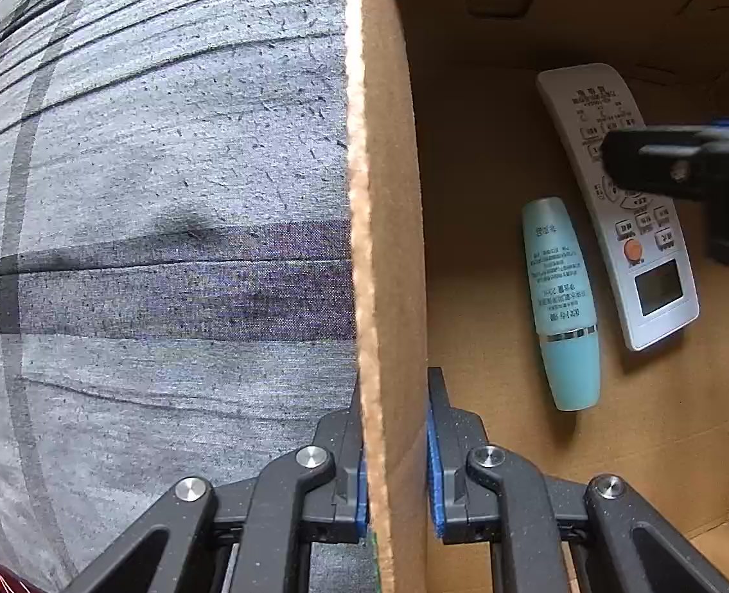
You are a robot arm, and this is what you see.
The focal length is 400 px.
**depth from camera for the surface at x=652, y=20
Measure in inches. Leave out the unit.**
4.3

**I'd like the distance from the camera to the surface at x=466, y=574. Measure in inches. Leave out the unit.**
6.4

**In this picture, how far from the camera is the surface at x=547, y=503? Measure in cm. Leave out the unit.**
6.2

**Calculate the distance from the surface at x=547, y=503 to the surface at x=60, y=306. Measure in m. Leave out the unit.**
0.257

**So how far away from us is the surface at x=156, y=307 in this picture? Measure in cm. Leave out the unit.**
18.3

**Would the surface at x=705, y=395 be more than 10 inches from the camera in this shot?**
No

